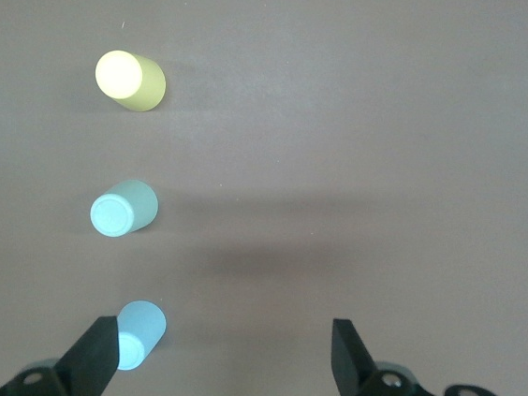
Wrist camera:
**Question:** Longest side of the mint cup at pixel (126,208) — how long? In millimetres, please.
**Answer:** It's 99 mm long.

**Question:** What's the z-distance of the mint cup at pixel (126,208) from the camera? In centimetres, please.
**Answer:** Depth: 45.4 cm.

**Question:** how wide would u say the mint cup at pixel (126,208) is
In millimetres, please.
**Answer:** Close to 63 mm.

